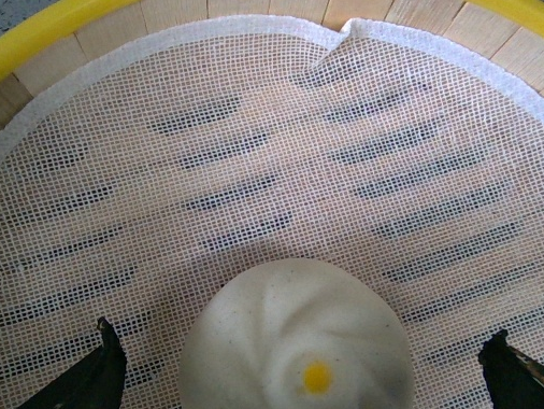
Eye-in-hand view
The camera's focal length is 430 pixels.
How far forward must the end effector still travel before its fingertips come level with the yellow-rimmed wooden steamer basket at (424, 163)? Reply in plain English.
The gripper's remaining advance to be level with the yellow-rimmed wooden steamer basket at (424, 163) is 5.4 centimeters.
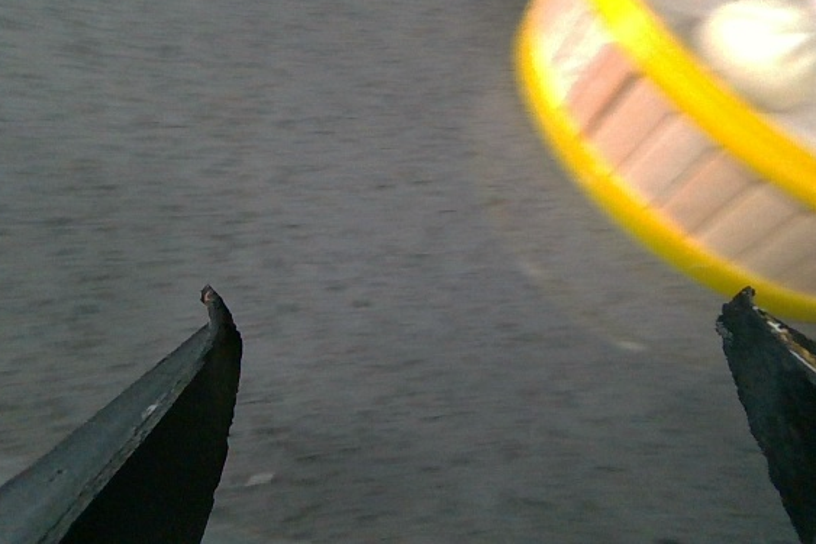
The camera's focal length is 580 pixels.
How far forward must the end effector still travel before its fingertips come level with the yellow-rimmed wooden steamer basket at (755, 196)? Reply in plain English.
The gripper's remaining advance to be level with the yellow-rimmed wooden steamer basket at (755, 196) is 9.1 centimeters.
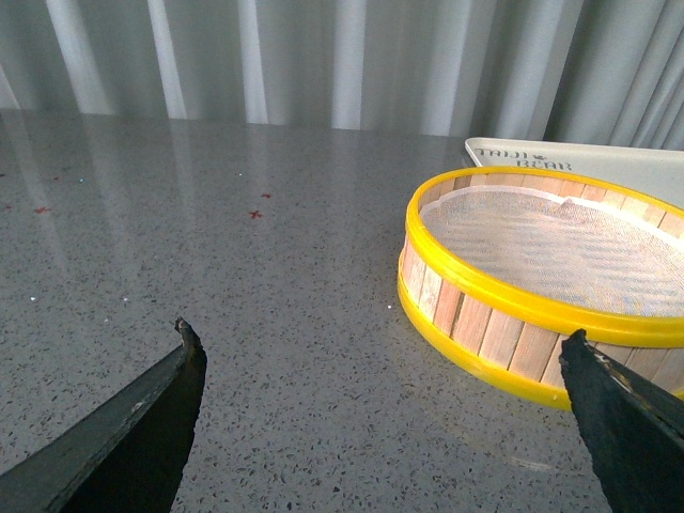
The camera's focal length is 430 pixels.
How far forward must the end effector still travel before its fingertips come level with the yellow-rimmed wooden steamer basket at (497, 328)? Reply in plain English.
The gripper's remaining advance to be level with the yellow-rimmed wooden steamer basket at (497, 328) is 10.8 centimeters.
